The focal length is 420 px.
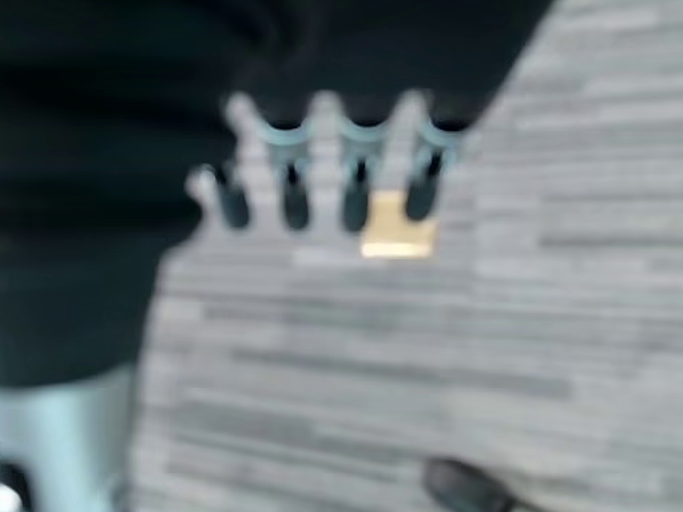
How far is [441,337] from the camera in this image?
653 millimetres

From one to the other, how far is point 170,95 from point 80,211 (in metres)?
0.025

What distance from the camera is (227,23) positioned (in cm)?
6.5

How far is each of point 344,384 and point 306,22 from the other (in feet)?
2.194

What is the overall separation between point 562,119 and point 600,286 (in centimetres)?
27.1

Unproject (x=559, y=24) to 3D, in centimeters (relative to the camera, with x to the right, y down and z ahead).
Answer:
(36.0, -37.9, 75.1)

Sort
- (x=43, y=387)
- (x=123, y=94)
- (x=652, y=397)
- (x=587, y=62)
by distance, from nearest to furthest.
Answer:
(x=123, y=94) < (x=43, y=387) < (x=652, y=397) < (x=587, y=62)

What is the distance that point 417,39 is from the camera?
0.080m

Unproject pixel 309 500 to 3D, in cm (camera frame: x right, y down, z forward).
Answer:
(-5.2, 40.1, 65.4)

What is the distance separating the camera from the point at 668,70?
2.189 ft

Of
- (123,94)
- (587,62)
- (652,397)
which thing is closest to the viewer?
(123,94)

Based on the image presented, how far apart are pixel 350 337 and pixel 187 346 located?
0.351 meters

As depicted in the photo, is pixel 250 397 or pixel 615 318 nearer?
pixel 615 318

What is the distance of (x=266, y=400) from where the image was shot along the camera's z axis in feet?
2.410

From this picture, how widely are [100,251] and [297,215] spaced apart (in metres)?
0.090

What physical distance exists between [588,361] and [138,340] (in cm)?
63.2

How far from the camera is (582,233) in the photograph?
0.631 m

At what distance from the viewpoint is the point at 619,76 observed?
0.687 m

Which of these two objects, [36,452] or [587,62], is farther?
[587,62]

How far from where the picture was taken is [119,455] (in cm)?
12.1

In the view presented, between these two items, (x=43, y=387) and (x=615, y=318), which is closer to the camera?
(x=43, y=387)

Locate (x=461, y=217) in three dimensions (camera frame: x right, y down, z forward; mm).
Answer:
(195, -61, 699)

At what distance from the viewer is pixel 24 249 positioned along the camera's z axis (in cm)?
7.1
